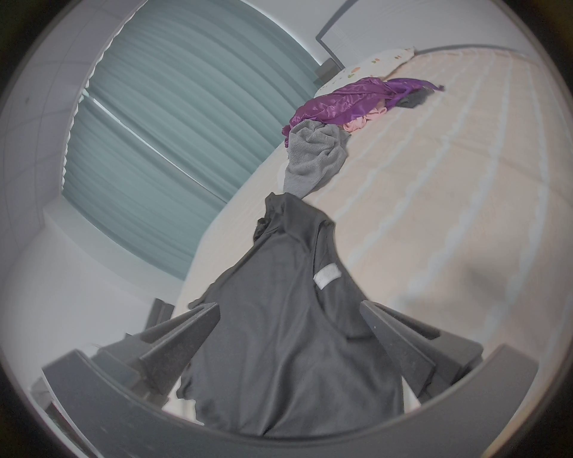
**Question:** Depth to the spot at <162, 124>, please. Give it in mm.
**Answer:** The camera sees the spot at <162, 124> at a depth of 1044mm.

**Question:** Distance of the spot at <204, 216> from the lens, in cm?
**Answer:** The spot at <204, 216> is at a depth of 166.5cm.

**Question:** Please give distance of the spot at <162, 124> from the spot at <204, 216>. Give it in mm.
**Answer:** The straight-line distance between the spot at <162, 124> and the spot at <204, 216> is 1079mm.

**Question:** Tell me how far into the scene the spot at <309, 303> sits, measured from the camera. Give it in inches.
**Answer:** From the lens, the spot at <309, 303> is about 7.2in away.

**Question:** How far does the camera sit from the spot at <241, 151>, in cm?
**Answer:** In this image, the depth of the spot at <241, 151> is roughly 136.8cm.

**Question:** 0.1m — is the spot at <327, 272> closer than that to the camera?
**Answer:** No

